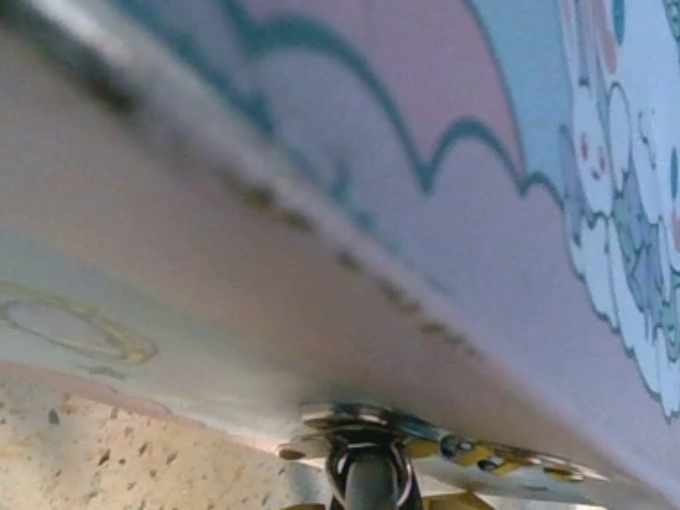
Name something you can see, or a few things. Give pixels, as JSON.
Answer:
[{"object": "pastel cartoon-printed tin", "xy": [507, 79]}]

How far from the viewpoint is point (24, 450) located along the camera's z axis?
0.411 ft

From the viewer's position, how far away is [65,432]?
0.13 metres

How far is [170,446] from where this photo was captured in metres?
0.15

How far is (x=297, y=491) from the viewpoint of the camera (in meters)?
0.19

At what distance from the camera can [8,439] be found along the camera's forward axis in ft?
0.40
